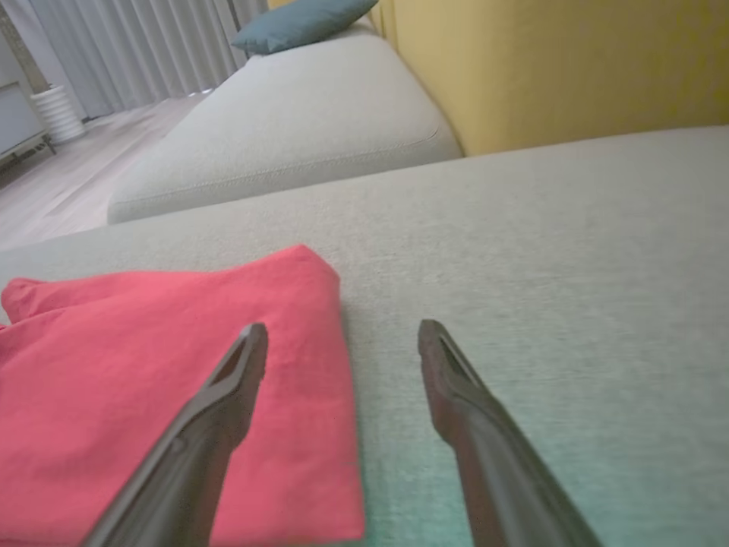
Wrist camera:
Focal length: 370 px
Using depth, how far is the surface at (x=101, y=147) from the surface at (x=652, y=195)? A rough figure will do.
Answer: Around 300 cm.
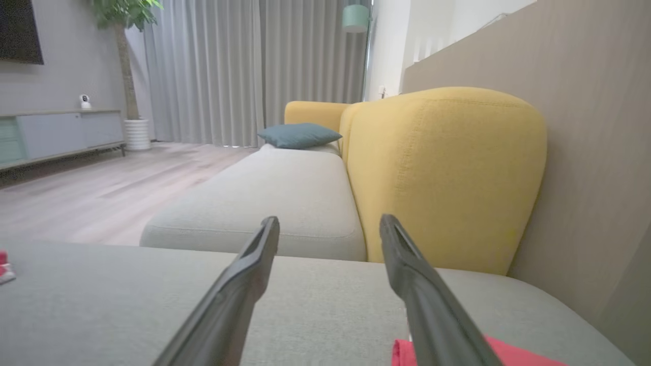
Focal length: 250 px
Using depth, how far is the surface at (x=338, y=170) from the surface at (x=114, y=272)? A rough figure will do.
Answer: Around 92 cm.
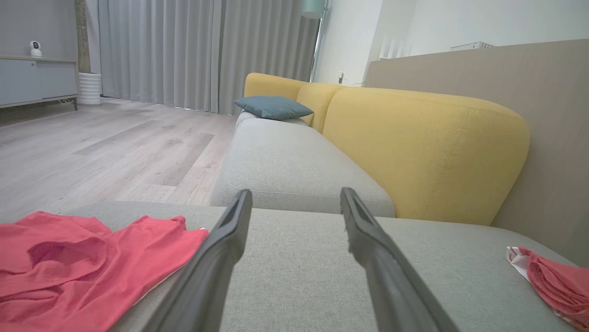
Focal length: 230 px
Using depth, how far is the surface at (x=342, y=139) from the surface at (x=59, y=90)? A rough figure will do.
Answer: Around 267 cm.
